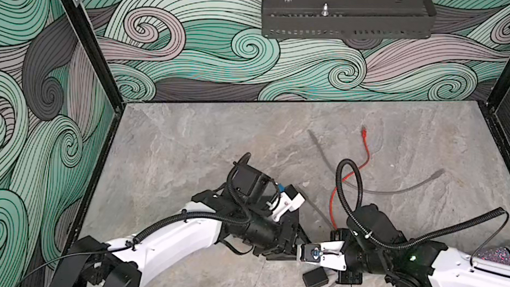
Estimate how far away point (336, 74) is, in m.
1.23
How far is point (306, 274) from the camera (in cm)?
88.0
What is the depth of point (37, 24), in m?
0.90
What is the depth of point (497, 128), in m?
1.26
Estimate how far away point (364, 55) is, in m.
1.18
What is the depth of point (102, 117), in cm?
120.3
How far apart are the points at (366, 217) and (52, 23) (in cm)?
86.1
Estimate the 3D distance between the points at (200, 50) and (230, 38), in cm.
10.1
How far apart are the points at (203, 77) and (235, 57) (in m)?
0.15
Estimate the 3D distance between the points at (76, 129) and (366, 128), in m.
0.81
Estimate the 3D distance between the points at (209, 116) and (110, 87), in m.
0.32
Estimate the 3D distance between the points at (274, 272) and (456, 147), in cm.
64.0
